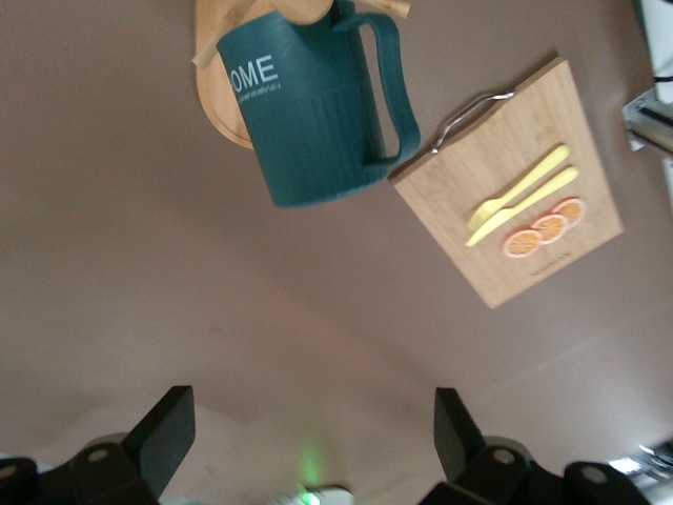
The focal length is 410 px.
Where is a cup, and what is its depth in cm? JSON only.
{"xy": [300, 81], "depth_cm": 19.7}
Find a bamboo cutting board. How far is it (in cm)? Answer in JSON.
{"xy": [480, 163], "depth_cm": 52.1}
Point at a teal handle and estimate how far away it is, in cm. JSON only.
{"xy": [386, 34], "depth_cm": 18.7}
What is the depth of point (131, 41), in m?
0.390
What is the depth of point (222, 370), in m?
0.711
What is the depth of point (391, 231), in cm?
58.5
